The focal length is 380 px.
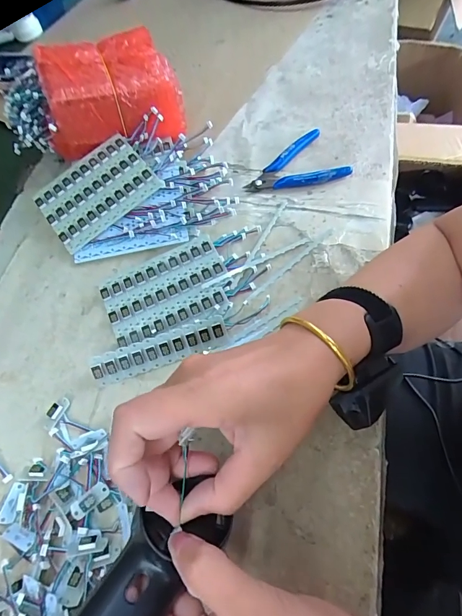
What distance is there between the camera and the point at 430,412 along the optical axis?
0.403 m

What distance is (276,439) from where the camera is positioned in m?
0.207

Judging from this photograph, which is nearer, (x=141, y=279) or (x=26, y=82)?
(x=141, y=279)

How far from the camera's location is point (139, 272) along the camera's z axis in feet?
1.289

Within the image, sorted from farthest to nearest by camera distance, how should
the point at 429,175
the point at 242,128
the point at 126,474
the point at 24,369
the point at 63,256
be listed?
the point at 429,175, the point at 242,128, the point at 63,256, the point at 24,369, the point at 126,474

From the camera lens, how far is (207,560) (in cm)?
18.6

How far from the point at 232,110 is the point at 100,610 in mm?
680

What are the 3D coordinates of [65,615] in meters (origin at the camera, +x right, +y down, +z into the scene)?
(-0.113, 0.209, 0.255)

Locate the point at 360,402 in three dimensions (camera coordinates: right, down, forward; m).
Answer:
(0.092, 0.067, 0.266)

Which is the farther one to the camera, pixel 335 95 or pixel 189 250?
pixel 335 95

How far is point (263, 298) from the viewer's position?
1.234 ft

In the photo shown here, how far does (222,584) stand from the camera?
0.588 ft

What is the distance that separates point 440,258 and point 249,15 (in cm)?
54.3

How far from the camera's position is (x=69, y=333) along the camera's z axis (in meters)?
0.377

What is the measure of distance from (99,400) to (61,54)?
392mm

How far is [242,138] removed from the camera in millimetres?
490

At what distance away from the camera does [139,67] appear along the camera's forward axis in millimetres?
428

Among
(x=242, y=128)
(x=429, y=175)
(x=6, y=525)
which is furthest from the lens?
(x=429, y=175)

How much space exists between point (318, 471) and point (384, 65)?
54.1 cm

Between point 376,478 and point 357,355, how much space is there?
0.116 m

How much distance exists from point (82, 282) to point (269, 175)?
9.74 inches

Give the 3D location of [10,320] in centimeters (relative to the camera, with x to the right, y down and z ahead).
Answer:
(-23.0, 1.3, 39.2)

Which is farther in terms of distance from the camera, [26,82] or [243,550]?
[26,82]
